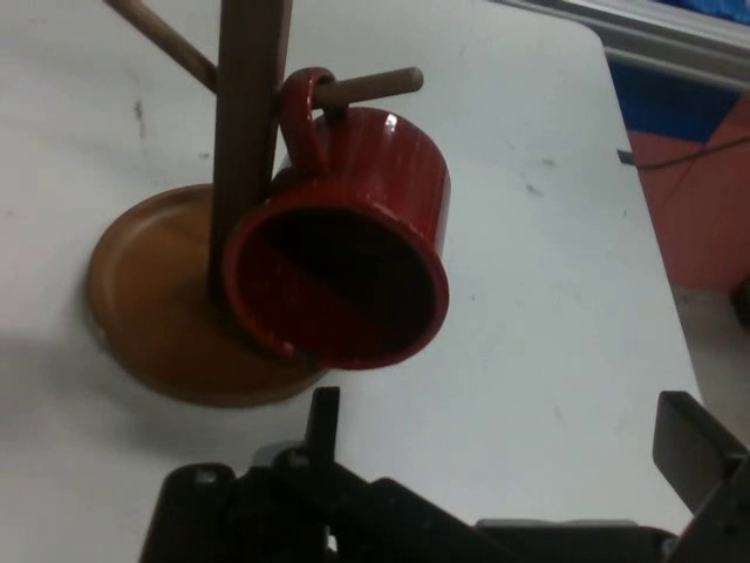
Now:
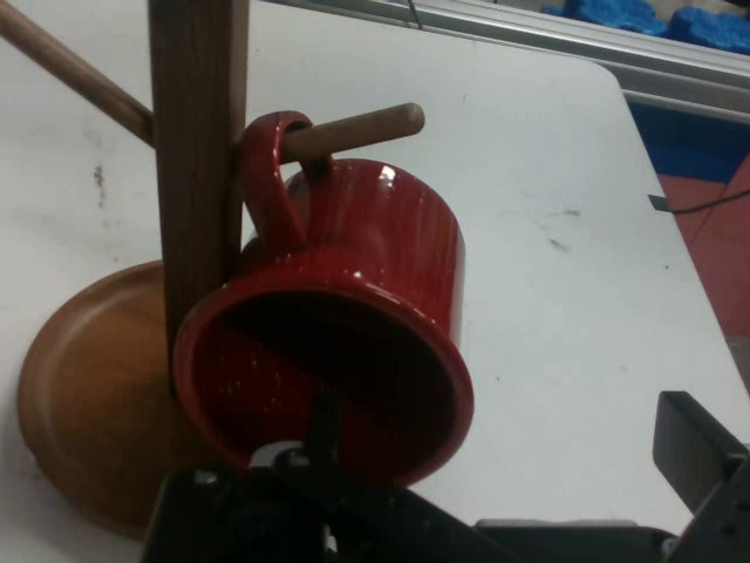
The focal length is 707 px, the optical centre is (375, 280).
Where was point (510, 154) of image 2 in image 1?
[497, 106]
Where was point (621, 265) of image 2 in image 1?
[586, 209]
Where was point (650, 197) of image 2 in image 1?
[619, 152]
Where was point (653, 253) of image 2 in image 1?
[614, 200]
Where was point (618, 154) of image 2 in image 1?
[593, 111]
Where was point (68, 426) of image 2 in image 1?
[128, 312]
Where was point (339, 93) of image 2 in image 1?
[347, 43]
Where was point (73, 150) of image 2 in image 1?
[114, 86]
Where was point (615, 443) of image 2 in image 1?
[564, 351]
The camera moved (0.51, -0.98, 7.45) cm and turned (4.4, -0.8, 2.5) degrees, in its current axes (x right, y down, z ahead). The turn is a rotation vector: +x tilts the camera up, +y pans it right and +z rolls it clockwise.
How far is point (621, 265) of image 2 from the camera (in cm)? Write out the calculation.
In image 1: (586, 209)
Lens distortion: small
Without the rotation = (586, 209) rotated by (-4.4, 0.8, -2.5) degrees = (594, 254)
Parallax in x = 594 − 621 = -27 px
Pixels from centre = 594 − 375 = 219 px
Depth = (focal length × move right − pixels from centre × move ahead) ÷ parallax = (707 × 0.51 − 219 × 7.45) ÷ (-27) = (360.57 − 1631.55) ÷ (-27) = -1270.98 ÷ (-27) = 47.1 cm
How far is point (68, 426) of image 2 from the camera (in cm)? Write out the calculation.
In image 1: (128, 312)
Lens distortion: small
Without the rotation = (128, 312) rotated by (-4.4, 0.8, -2.5) degrees = (140, 377)
Parallax in x = 140 − 68 = 72 px
Pixels from centre = 140 − 375 = -235 px
Depth = (focal length × move right − pixels from centre × move ahead) ÷ parallax = (707 × 0.51 − (-235) × 7.45) ÷ 72 = (360.57 − (-1750.75)) ÷ 72 = 2111.32 ÷ 72 = 29.3 cm
